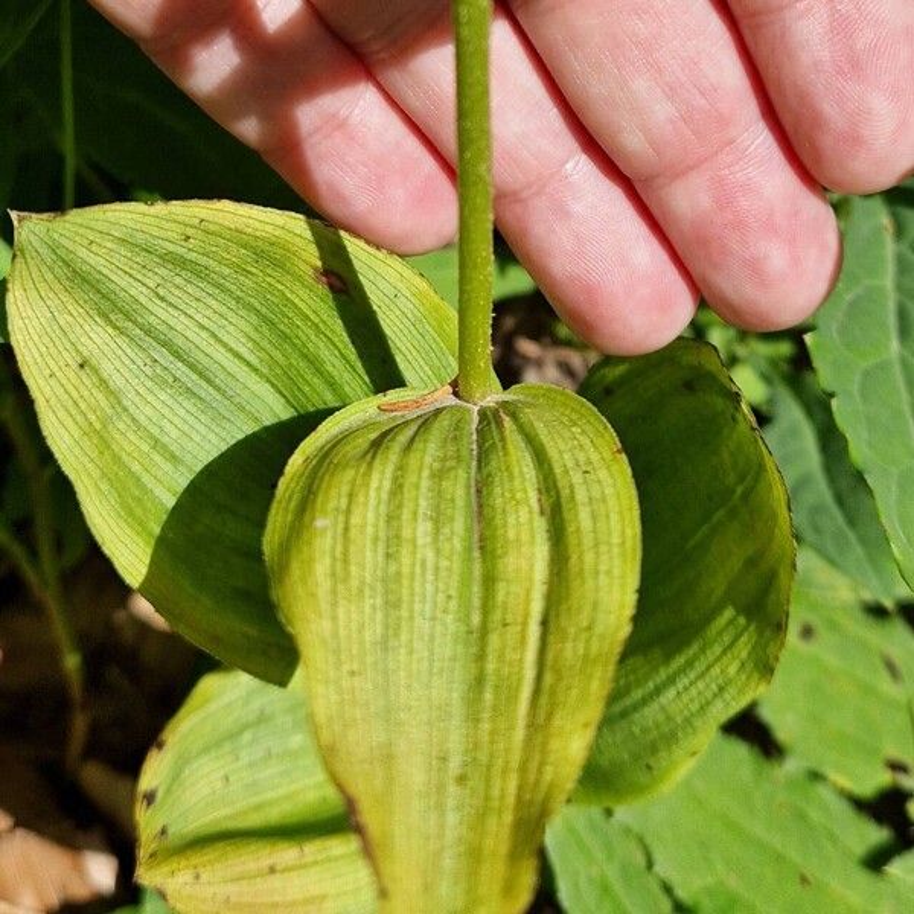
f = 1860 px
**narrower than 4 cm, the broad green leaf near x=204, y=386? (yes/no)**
No

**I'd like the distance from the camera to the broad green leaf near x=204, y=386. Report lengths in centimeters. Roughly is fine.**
About 24 cm from the camera.

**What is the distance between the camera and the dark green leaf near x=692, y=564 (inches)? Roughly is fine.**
10 in from the camera.

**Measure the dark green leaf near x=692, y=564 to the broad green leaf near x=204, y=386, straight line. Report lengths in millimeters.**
69 mm

